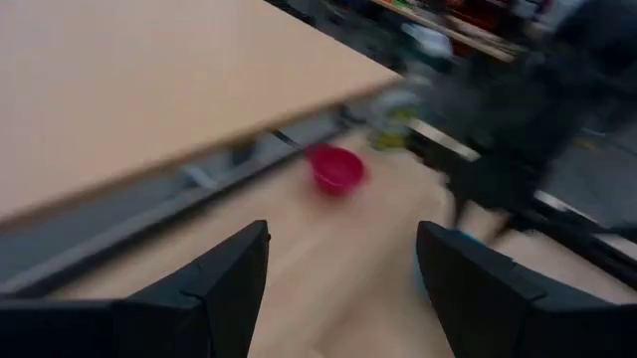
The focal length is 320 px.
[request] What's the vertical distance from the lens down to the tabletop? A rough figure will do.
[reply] 41 centimetres
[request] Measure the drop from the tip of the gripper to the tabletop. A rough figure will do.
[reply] 32 centimetres
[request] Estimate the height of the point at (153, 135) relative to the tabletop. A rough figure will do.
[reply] 2 centimetres
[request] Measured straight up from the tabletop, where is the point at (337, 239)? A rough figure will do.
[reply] 0 centimetres
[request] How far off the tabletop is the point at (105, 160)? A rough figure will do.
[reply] 2 centimetres
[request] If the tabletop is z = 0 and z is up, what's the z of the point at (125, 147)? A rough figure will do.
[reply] 2 centimetres
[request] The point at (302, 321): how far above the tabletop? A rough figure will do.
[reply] 0 centimetres
